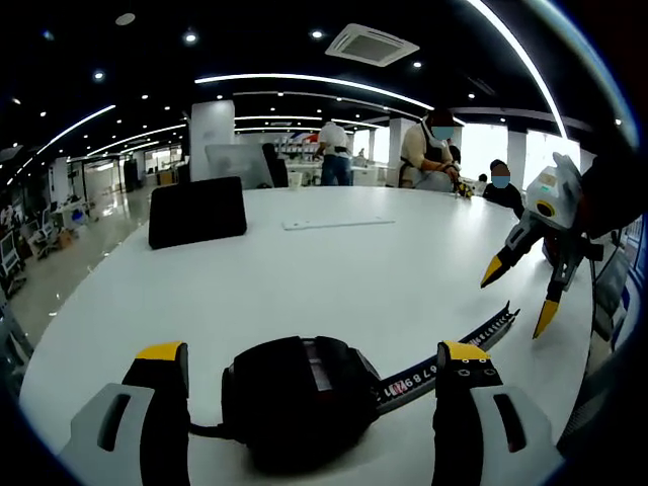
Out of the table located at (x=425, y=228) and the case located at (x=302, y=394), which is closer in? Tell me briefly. The case, it seems.
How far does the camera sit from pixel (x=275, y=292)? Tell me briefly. Estimated at 0.271 m.
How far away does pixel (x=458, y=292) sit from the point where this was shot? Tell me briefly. About 0.271 m.
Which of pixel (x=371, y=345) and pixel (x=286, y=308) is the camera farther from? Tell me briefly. Pixel (x=286, y=308), by depth.
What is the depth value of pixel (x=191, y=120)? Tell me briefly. Somewhere near 3.659 m.
